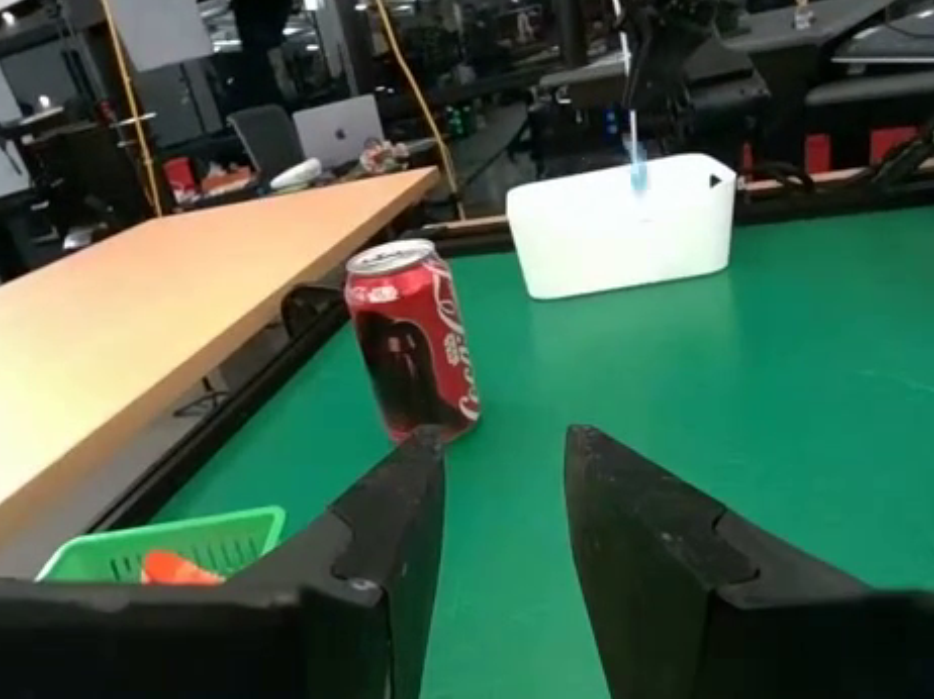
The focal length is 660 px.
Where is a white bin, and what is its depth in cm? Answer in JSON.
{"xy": [607, 239], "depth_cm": 56.8}
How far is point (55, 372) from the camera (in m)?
0.673
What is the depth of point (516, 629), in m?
0.280
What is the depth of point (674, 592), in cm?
6.7
